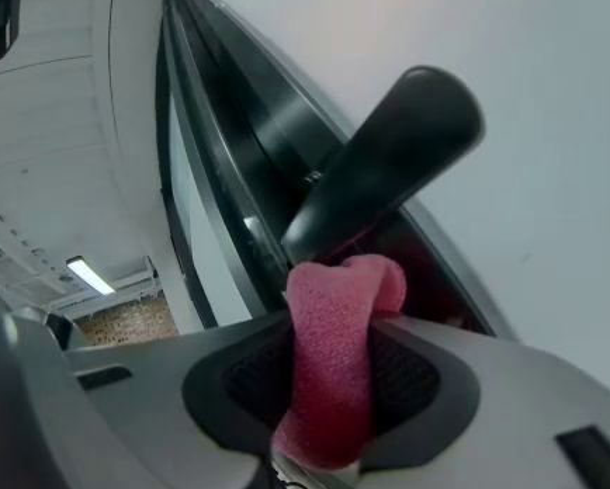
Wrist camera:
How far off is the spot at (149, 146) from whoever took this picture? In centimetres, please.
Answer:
126.3 centimetres.
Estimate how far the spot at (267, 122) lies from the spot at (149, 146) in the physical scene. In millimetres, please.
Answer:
1628 millimetres.
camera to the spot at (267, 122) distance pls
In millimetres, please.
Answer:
175 millimetres.
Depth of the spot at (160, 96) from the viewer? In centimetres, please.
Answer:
94.9 centimetres.
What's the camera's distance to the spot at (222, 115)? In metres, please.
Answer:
0.196 metres.
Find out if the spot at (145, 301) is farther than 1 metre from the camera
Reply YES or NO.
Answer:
YES.
